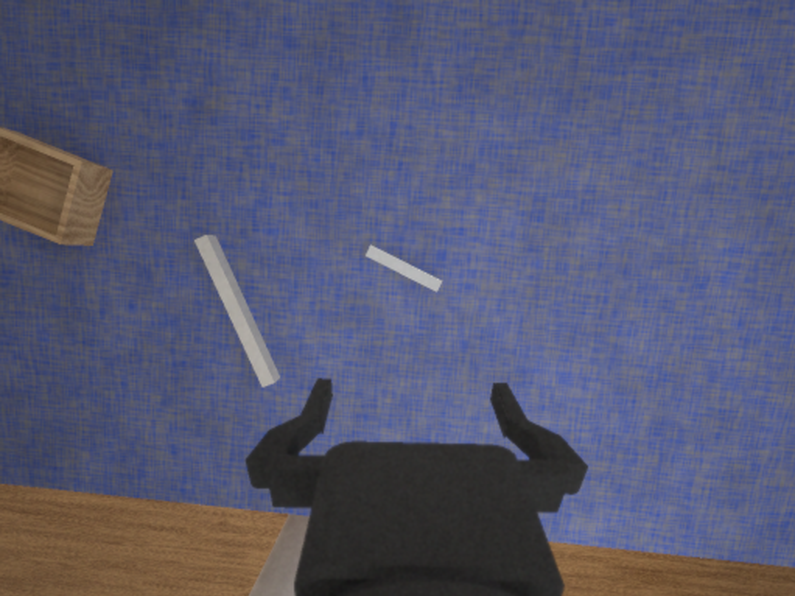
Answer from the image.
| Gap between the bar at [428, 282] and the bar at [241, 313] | 5.7 inches |
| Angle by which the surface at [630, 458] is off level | 0 degrees |
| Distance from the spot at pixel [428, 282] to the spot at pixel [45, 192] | 16.8 inches |
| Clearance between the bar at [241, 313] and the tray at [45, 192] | 4.6 inches |
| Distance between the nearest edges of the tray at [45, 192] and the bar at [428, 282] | 11.3 inches |
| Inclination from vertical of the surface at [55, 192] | 90 degrees |
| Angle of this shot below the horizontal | 83 degrees |
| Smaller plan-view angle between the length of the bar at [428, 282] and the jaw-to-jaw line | 25 degrees |
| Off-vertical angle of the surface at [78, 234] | 0 degrees |
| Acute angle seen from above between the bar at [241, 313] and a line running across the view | 68 degrees |
